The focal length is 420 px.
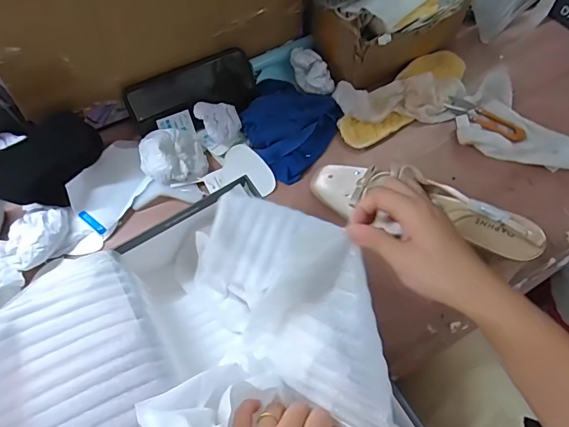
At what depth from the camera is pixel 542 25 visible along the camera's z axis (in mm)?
644

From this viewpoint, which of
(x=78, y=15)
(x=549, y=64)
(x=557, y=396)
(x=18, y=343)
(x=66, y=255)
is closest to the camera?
(x=557, y=396)

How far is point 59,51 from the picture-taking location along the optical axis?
1.475 feet

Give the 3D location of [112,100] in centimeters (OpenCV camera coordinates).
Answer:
(-22.4, -14.7, 53.9)

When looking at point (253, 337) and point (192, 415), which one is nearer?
point (192, 415)

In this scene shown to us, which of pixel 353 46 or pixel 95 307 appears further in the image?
pixel 353 46

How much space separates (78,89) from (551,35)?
65.1cm

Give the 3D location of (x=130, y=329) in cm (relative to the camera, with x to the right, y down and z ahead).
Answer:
(-13.4, 10.1, 36.3)

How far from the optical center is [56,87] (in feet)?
1.58

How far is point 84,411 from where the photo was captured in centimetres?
33.2

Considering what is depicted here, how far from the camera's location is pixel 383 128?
0.56 metres

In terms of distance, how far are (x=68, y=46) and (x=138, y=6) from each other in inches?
3.46

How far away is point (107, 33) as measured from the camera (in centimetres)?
46.5

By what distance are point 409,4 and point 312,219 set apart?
0.29 metres

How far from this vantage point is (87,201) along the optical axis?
0.50 metres

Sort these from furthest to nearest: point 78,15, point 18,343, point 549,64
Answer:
point 549,64 > point 78,15 > point 18,343

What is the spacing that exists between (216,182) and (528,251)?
351 mm

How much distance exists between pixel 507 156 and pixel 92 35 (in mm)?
501

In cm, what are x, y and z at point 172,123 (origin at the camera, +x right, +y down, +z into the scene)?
(-14.9, -12.0, 55.5)

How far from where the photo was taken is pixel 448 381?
0.51 meters

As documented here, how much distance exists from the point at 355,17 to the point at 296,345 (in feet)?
1.24

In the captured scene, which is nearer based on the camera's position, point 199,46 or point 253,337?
point 253,337

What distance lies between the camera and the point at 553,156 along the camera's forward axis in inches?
20.63
